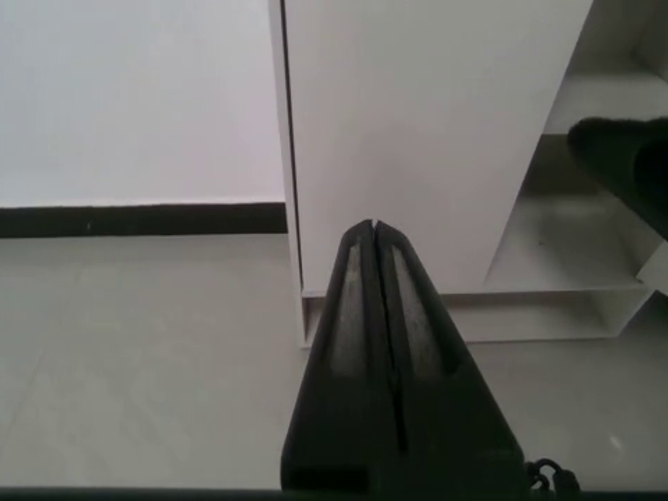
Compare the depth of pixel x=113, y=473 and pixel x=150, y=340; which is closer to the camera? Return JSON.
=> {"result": "pixel x=113, y=473"}
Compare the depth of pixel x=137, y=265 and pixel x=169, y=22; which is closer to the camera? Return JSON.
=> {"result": "pixel x=169, y=22"}
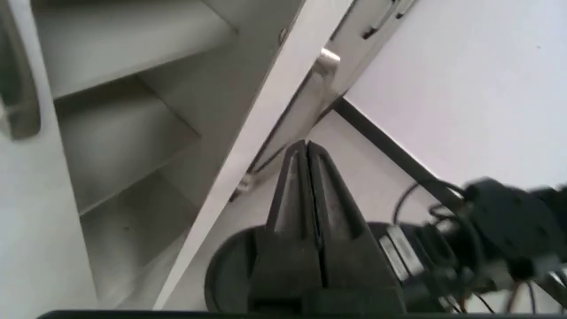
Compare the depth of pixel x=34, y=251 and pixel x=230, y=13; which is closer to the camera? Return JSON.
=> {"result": "pixel x=34, y=251"}
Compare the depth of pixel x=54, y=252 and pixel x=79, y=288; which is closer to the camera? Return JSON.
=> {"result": "pixel x=54, y=252"}
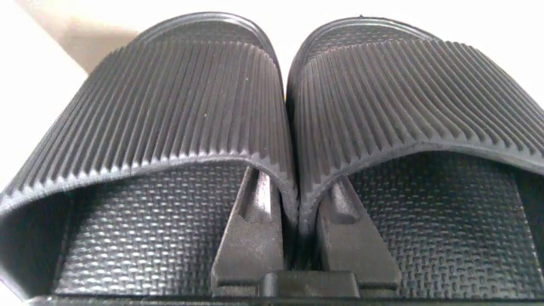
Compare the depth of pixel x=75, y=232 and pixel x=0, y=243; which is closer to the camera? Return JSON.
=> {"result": "pixel x=0, y=243"}
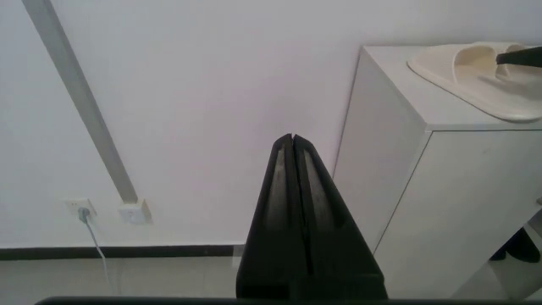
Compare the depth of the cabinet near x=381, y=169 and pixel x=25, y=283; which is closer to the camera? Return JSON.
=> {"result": "cabinet near x=381, y=169"}
